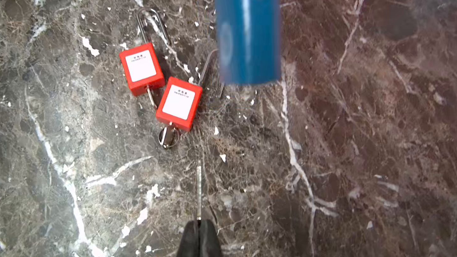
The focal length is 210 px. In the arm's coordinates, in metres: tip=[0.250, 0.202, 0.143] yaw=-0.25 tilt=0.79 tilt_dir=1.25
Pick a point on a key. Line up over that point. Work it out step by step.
Key: pixel (199, 193)
Where the gripper would land: (185, 205)
Offset right in the picture ~ 0.014 m
Offset up in the picture ~ 0.011 m
Picture right, in the arm's axes = (cos(yaw), sin(yaw)) = (cos(-0.25), sin(-0.25)) = (0.969, -0.247)
Picture up, in the arm's axes = (-sin(yaw), cos(yaw)) = (0.247, 0.969)
Move = offset right * picture right + offset up * picture up = 0.014 * (0.969, -0.247) + 0.011 * (0.247, 0.969) = (0.016, 0.007) m
New position = tip + move = (0.250, 0.202) + (0.016, 0.007) = (0.266, 0.209) m
Length of the move = sqrt(0.016**2 + 0.007**2) = 0.017 m
Lined up to begin with (within 0.02 m)? 0.017 < 0.02, so yes
